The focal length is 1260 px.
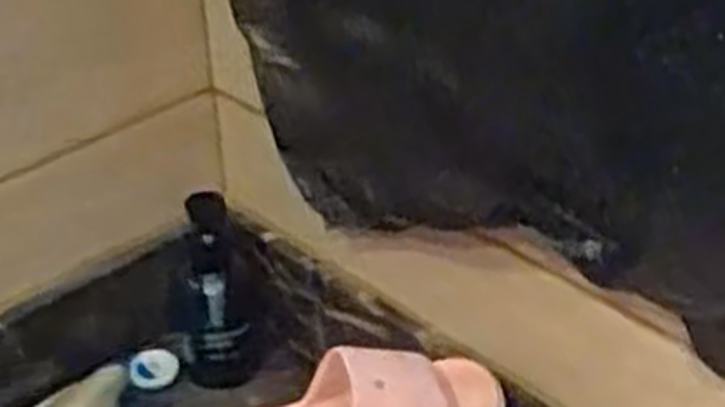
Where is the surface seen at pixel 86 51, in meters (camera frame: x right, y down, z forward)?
(-0.210, -0.115, 0.959)

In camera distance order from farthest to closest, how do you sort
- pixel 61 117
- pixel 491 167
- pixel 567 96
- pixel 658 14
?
pixel 61 117, pixel 491 167, pixel 567 96, pixel 658 14

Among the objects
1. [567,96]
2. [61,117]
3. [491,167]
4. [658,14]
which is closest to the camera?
[658,14]

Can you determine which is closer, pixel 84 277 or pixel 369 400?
pixel 369 400

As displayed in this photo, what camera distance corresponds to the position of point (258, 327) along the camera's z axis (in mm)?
1067

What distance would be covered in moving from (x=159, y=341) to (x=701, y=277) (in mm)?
540

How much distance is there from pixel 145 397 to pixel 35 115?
0.833 ft

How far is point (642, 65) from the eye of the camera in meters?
0.638

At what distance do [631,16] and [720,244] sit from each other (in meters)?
0.127

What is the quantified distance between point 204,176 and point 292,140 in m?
0.180

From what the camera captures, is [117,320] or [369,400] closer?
[369,400]

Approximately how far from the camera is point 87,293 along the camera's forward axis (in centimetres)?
102.8

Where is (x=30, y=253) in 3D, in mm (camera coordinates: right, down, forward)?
(-261, 39, 986)

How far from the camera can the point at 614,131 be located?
2.220 ft

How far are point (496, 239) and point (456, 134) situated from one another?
0.257 feet

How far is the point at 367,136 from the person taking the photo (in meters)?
0.818

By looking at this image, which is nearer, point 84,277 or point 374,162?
point 374,162

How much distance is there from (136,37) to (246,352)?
0.283 m

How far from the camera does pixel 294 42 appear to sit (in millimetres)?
848

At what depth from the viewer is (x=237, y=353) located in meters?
1.071

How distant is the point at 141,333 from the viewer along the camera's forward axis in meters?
1.050

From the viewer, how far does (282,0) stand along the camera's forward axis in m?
0.845

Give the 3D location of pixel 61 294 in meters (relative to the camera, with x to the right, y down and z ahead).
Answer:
(-0.243, 0.074, 1.014)
